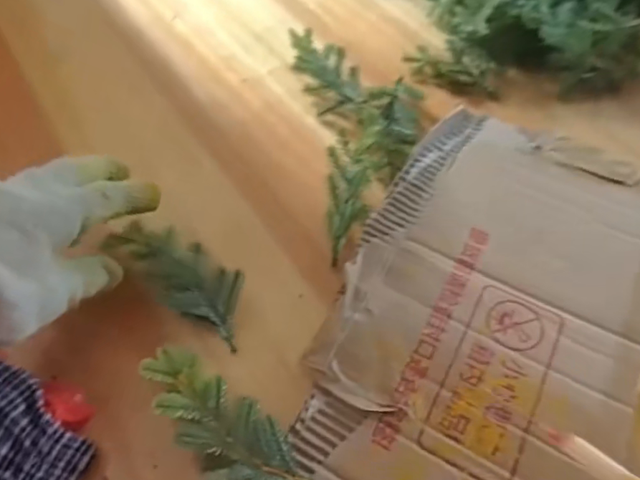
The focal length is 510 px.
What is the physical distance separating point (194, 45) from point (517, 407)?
443 millimetres

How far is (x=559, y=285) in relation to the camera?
0.348m

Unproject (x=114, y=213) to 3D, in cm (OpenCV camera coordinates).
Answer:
(-12.5, -1.6, 31.0)

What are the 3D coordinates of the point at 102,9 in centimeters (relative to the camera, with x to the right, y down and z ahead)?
(-24.1, -25.6, 56.4)

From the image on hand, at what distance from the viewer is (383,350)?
12.70 inches

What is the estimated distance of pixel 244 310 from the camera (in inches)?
13.87

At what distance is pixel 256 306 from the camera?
354mm

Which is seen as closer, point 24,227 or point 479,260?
point 24,227

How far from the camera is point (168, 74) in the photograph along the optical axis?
0.494 meters

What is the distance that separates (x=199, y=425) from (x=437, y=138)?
283 mm

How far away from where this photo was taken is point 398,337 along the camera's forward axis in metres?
0.328

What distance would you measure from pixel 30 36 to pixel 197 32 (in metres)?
0.176

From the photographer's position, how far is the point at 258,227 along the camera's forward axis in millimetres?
389

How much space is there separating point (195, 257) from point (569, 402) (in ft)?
0.851

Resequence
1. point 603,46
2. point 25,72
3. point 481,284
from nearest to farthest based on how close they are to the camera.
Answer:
1. point 481,284
2. point 603,46
3. point 25,72

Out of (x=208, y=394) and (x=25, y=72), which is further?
(x=25, y=72)

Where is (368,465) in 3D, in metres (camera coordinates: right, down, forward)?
(0.027, 0.127, 0.286)

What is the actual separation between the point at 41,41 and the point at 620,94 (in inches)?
22.51

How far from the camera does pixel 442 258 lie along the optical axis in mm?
360

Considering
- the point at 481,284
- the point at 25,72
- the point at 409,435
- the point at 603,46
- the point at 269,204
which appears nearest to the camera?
the point at 409,435

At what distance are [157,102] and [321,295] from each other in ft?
0.820

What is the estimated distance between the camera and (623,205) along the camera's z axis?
15.08 inches
